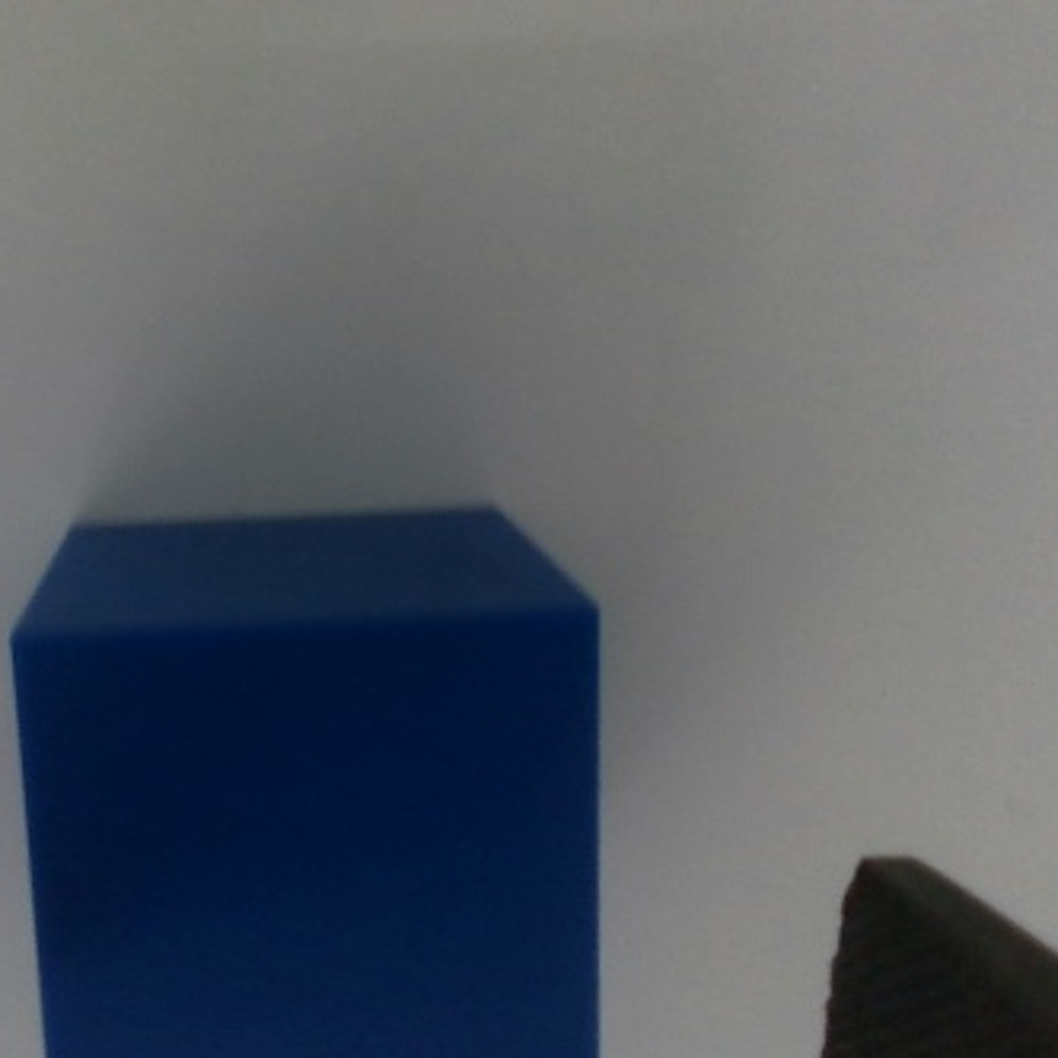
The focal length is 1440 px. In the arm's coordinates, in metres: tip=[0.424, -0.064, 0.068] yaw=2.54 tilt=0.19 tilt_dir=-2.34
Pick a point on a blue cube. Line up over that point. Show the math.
Blue cube: at (310, 680)
Going straight down, the gripper lands at: (389, 883)
Offset right in the picture ≈ -0.008 m
Offset up in the picture ≈ 0.020 m
Picture right, in the arm's axes = (cos(yaw), sin(yaw)) = (cos(2.54), sin(2.54)) = (-0.824, 0.566)
Picture up, in the arm's axes = (-sin(yaw), cos(yaw)) = (-0.566, -0.824)
Move = offset right × picture right + offset up × picture up = -0.008 × (-0.824, 0.566) + 0.020 × (-0.566, -0.824) = (-0.005, -0.021) m
New position = tip + move = (0.424, -0.064) + (-0.005, -0.021) = (0.419, -0.085) m
Length of the move = √((-0.005)² + (-0.021)²) = 0.022 m
Lined up already (within 0.02 m)? 0.022 ≥ 0.02, so no
